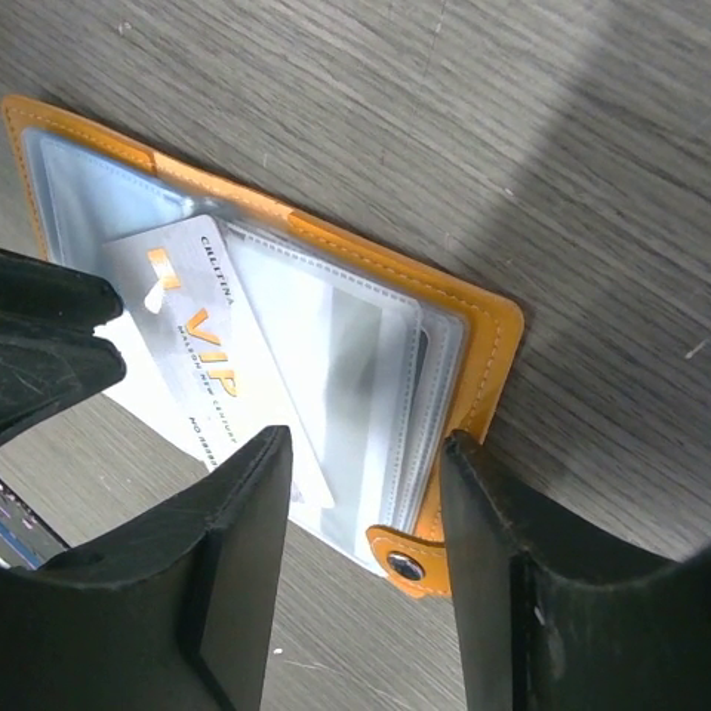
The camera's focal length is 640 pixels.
If a spotlight crossed the photo starting at the right edge, would it light the orange wallet at (x=92, y=171) after or before lighting the centre?
After.
Is the pixel column number of the orange wallet at (x=92, y=171) higher than that of the image's centre column?
No.
If x were measured leftward from the right edge, which of the white credit card at (x=171, y=270) and the image centre would have the higher x, the object or the centre?
The object.
With the gripper at the image centre, which of its sides is less likely to bump the white credit card at (x=171, y=270), left or right?
Right.
